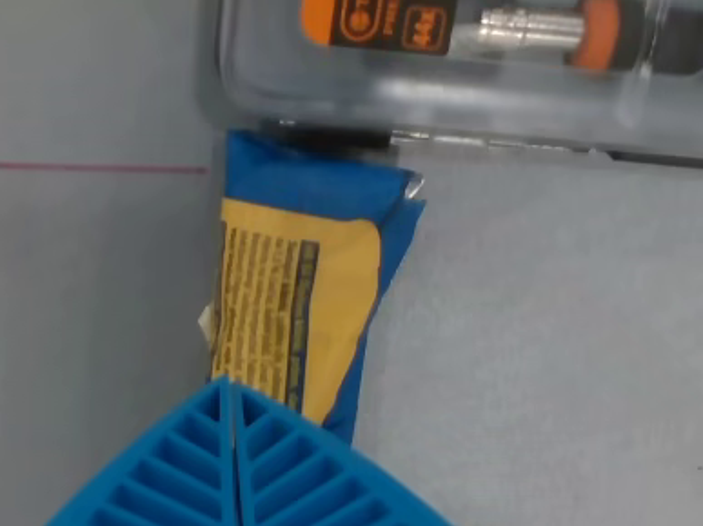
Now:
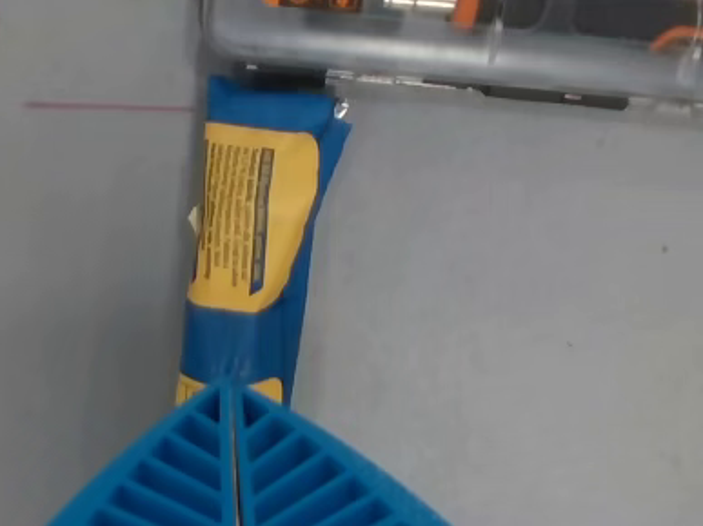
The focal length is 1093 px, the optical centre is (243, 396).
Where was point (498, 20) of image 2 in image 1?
[644, 64]
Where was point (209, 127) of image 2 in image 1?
[228, 206]
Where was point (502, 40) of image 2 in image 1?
[648, 91]
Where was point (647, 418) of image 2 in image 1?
out of view
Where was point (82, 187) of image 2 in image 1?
[58, 273]
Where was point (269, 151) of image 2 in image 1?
[312, 245]
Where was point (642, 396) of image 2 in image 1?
out of view
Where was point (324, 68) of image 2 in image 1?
[389, 126]
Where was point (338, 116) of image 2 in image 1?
[409, 196]
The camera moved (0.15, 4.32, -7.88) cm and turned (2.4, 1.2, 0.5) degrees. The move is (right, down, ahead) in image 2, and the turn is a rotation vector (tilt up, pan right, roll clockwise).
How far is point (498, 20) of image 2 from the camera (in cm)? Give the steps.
In image 1: (644, 64)
Lens distortion: small
Corrected for the turn = (644, 64) rotated by (-2.4, -1.2, -0.5) degrees = (611, 112)
Disparity in x = 611 - 498 = 113 px
Pixels from centre = 611 - 243 = 368 px
Depth = (focal length * move right - pixels from centre * move ahead) / disparity = (1093 * 0.15 - 368 * (-7.88)) / 113 = (163.95 - (-2899.84)) / 113 = 3063.79 / 113 = 27.1 cm
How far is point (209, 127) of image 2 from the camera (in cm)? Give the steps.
In image 1: (228, 206)
Lens distortion: small
Corrected for the turn = (228, 206) rotated by (-2.4, -1.2, -0.5) degrees = (204, 253)
Disparity in y = 253 - 127 = 126 px
Pixels from centre = 253 - 396 = -143 px
Depth = (focal length * move down - pixels from centre * move ahead) / disparity = (1093 * 4.32 - (-143) * (-7.88)) / 126 = (4721.76 - 1126.84) / 126 = 3594.92 / 126 = 28.5 cm
